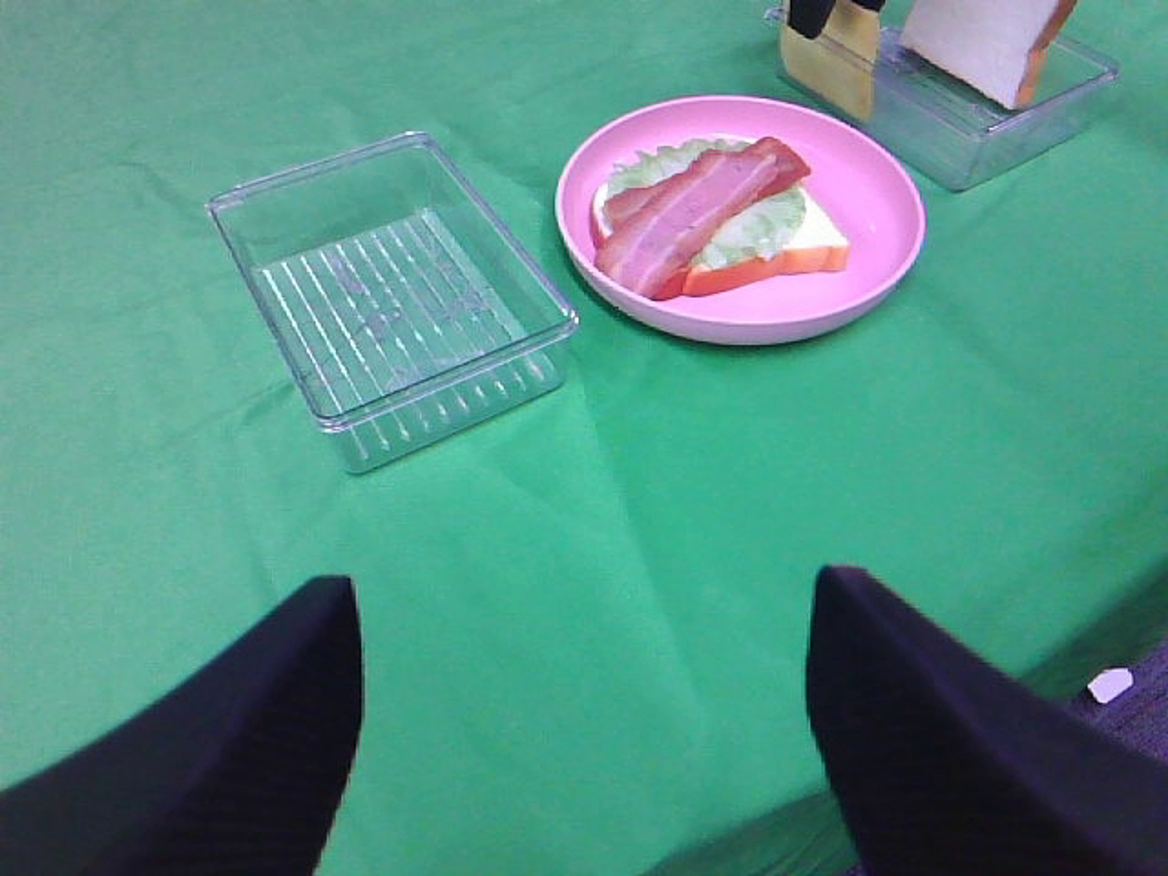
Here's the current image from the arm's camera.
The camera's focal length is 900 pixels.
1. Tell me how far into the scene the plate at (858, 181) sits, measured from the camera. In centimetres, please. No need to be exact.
56 centimetres
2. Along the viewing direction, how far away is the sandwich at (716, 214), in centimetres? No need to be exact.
51 centimetres
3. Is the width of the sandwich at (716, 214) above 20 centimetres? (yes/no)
No
